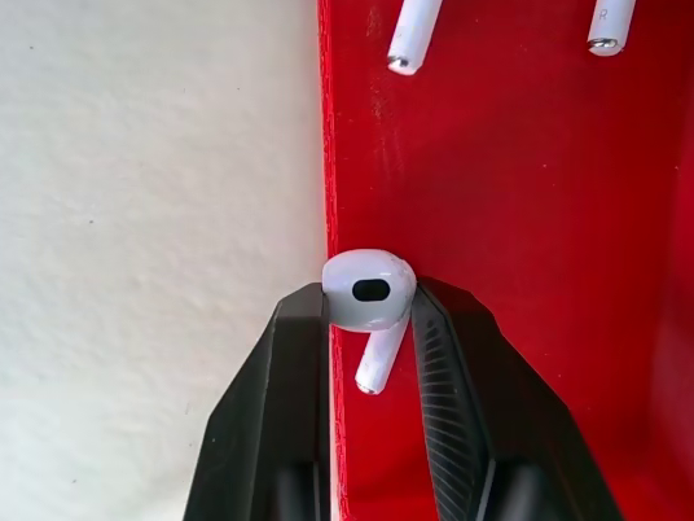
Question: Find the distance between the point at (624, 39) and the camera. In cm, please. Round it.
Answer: approximately 9 centimeters

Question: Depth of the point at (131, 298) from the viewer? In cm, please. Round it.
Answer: approximately 11 centimeters

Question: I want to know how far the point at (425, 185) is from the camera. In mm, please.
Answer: approximately 103 millimeters

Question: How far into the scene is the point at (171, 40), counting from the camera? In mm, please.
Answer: approximately 94 millimeters

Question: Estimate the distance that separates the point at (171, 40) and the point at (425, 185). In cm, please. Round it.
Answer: approximately 6 centimeters

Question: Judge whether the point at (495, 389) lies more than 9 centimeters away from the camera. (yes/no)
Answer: no

